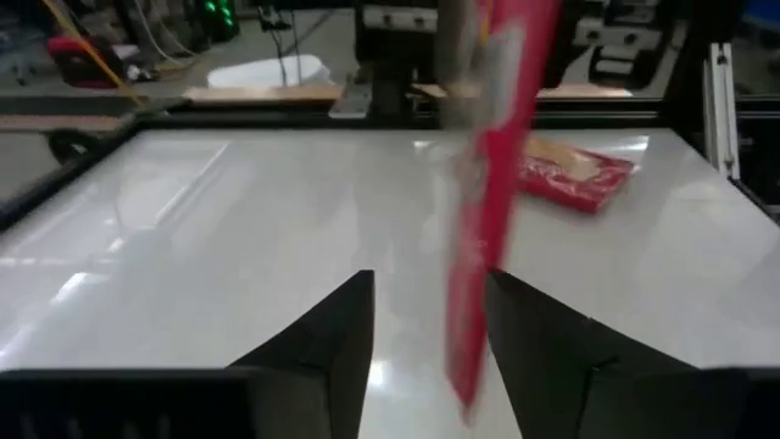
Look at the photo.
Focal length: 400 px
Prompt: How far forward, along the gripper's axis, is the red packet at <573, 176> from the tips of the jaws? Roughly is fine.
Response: 28 centimetres

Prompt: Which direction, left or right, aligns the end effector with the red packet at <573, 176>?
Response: Right

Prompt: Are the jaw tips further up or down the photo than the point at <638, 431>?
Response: Up

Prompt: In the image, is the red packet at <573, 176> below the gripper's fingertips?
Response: No

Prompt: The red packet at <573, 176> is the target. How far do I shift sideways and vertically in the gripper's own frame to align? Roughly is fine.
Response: 17 centimetres to the right, then 3 centimetres down

